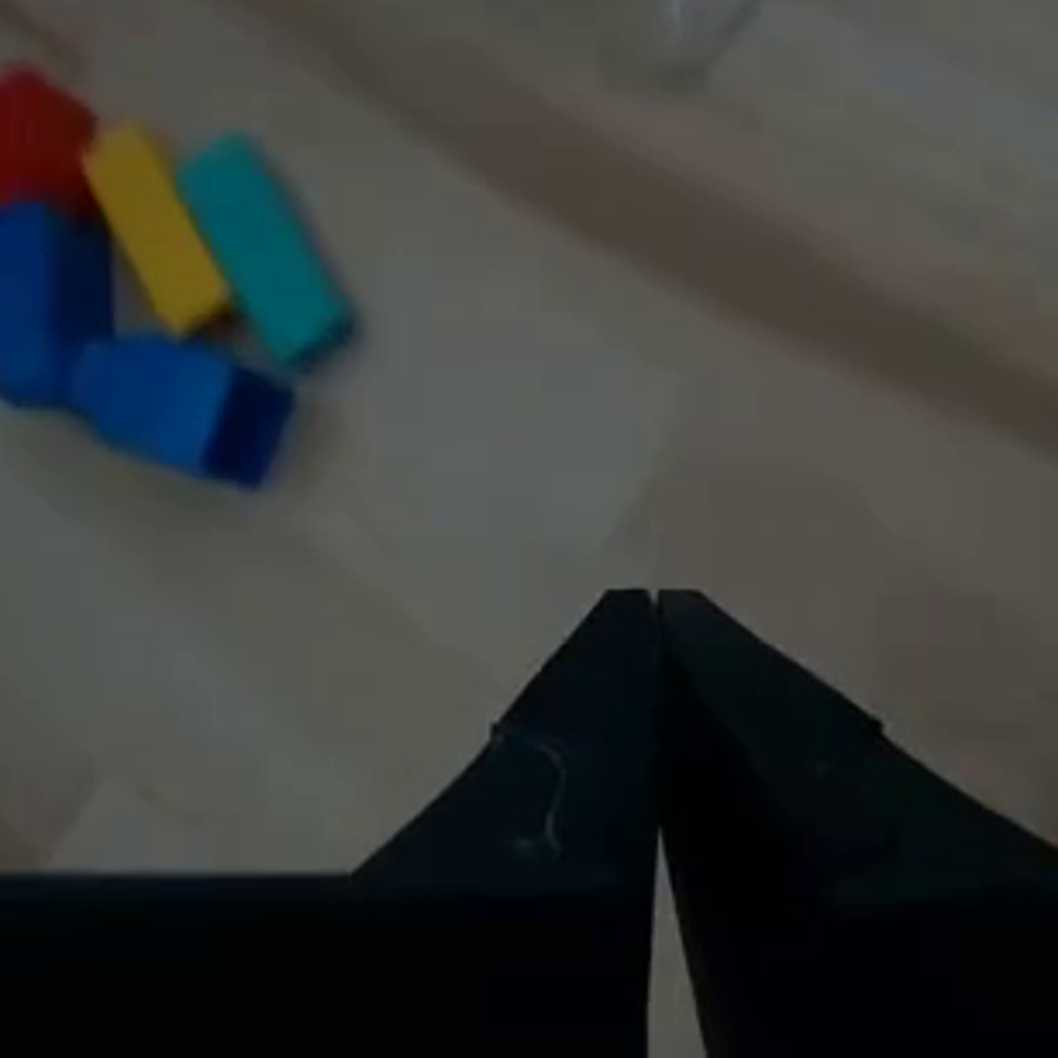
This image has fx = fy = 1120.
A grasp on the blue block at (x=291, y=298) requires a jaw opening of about three centimetres.
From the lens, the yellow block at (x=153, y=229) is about thirty-three centimetres away.
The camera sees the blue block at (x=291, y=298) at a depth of thirty-two centimetres.
